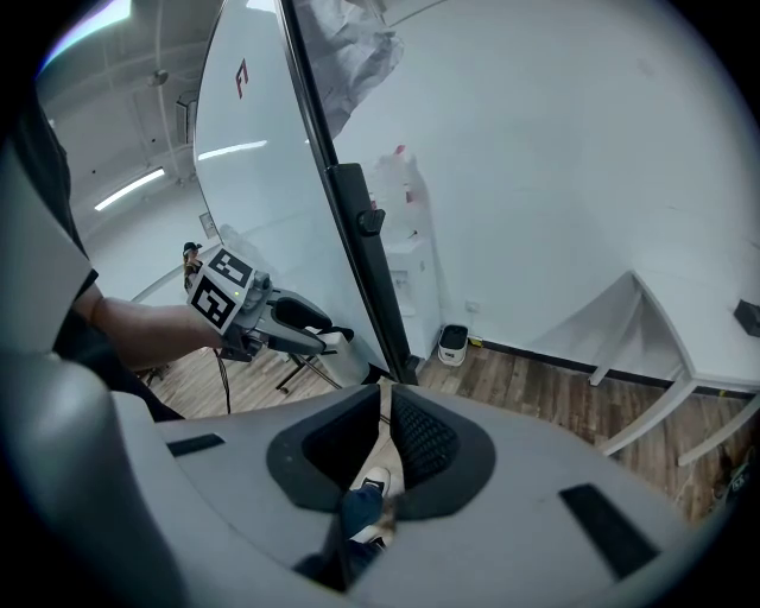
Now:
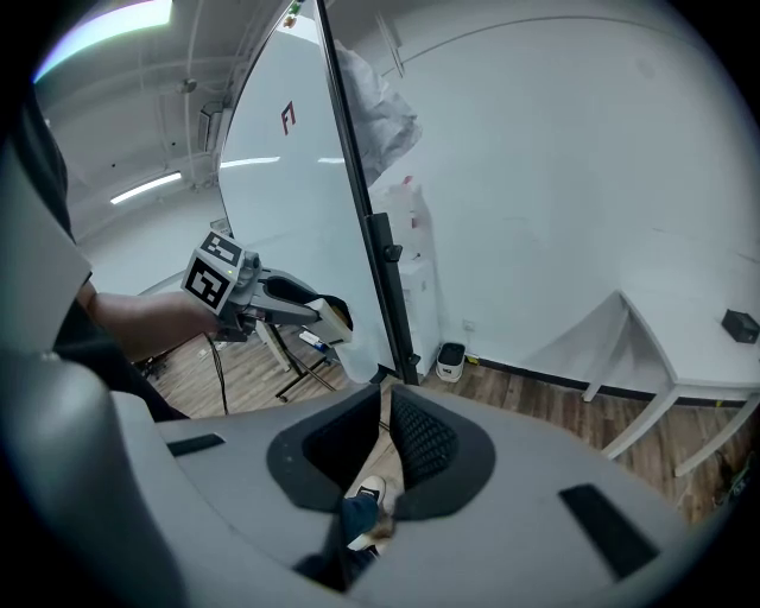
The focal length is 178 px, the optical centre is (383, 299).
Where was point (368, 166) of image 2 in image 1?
[333, 108]
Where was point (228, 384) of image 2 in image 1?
[230, 379]
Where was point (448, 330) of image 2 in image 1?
[449, 312]
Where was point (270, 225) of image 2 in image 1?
[239, 208]
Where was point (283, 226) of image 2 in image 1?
[249, 206]
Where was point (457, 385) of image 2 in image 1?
[461, 369]
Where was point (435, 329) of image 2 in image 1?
[436, 311]
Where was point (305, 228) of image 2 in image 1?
[268, 205]
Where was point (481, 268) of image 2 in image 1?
[484, 245]
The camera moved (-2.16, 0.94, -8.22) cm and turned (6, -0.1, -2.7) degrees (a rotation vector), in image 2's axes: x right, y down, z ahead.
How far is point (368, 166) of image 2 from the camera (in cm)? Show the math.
Same point in image 1: (333, 108)
Lens distortion: too large to triangulate
Estimated depth ≈ 23.5 cm
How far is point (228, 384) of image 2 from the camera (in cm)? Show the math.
Same point in image 1: (230, 379)
Lens distortion: too large to triangulate
Estimated depth ≈ 157.7 cm
